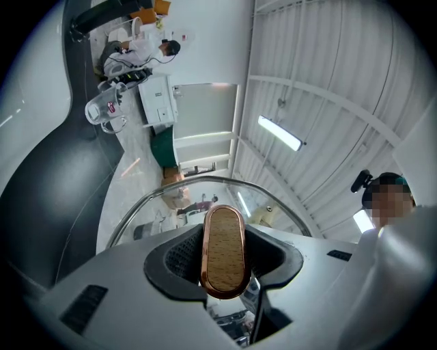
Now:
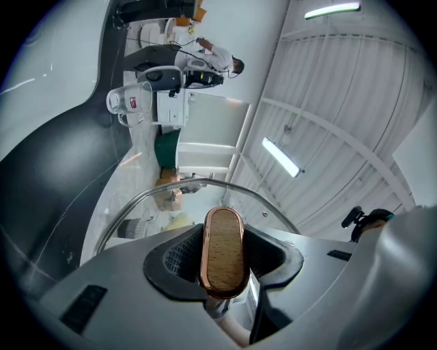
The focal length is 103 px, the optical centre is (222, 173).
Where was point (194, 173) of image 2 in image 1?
[196, 167]
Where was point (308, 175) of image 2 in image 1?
[311, 146]
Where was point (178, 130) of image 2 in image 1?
[170, 127]
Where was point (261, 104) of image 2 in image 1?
[250, 82]
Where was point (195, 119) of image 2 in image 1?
[185, 112]
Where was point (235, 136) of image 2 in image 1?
[229, 120]
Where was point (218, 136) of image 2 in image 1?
[212, 124]
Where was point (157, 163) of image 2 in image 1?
[157, 165]
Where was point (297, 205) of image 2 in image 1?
[304, 179]
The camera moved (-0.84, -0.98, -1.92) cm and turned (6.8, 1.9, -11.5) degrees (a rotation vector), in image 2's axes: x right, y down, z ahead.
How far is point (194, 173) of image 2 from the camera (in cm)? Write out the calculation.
Same point in image 1: (196, 167)
Lens distortion: small
Corrected for the turn = (196, 167) rotated by (-6.8, -1.9, 11.5) degrees = (193, 174)
Parallax in x = 193 − 194 = -1 px, too small to triangulate
Depth by eye ≈ 402.0 cm
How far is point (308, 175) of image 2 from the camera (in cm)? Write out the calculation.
Same point in image 1: (311, 146)
Lens distortion: too large to triangulate
Depth by eye ≈ 153.7 cm
